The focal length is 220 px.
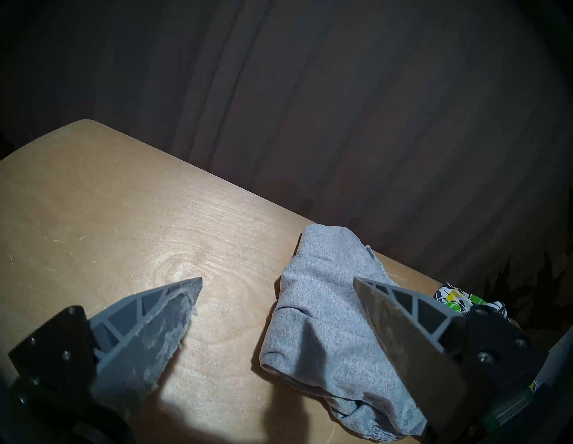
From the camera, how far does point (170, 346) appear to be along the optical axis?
80mm

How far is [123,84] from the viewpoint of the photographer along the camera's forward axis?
2.263 ft

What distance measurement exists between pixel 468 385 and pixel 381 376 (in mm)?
129

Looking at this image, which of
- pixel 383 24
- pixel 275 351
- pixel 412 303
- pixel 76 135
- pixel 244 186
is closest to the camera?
pixel 412 303

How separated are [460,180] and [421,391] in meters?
1.009

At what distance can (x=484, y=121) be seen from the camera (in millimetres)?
645

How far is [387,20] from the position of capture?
0.547m

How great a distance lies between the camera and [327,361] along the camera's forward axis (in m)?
0.141

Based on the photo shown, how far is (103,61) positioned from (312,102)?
0.803 meters

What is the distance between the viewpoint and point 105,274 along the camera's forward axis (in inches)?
6.10

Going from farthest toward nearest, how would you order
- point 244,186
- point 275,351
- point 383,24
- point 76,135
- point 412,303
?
point 244,186, point 383,24, point 76,135, point 275,351, point 412,303

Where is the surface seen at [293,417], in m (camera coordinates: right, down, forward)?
(0.008, 0.146, 0.141)

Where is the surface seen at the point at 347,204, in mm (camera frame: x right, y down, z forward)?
(279, -69, 924)

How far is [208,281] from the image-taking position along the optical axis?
19.6cm

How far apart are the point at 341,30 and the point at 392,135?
390 millimetres

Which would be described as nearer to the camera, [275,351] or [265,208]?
[275,351]

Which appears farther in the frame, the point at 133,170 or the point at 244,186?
the point at 244,186

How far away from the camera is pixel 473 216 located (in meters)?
0.858

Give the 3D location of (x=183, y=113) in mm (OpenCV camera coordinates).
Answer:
(-362, -394, 757)

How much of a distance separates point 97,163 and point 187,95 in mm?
626

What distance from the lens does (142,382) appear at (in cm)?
6.1

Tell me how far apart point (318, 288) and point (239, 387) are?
0.109 meters

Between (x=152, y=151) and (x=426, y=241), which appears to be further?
(x=426, y=241)
